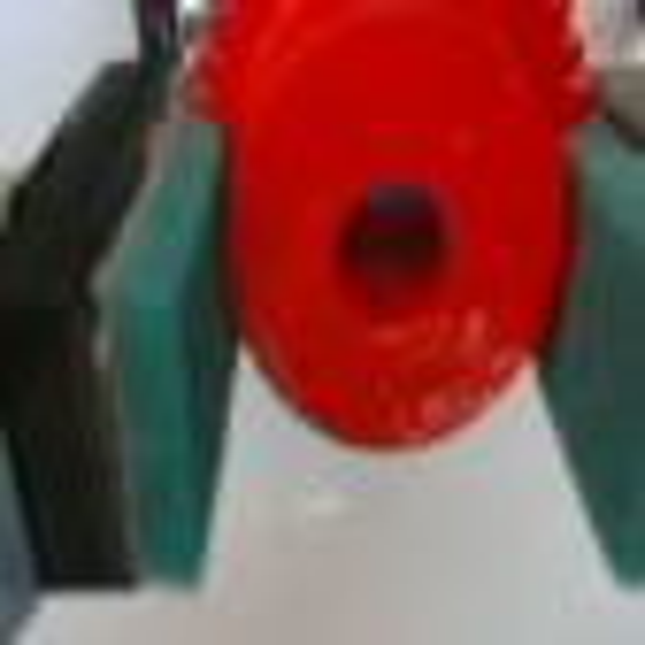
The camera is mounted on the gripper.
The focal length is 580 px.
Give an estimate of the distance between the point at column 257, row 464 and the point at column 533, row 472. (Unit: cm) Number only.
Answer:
13.6
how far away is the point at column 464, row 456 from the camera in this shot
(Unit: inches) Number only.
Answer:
10.6
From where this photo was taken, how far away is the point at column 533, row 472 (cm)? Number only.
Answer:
27.4
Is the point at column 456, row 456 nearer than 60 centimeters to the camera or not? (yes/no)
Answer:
Yes
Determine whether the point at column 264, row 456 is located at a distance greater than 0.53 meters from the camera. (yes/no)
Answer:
No
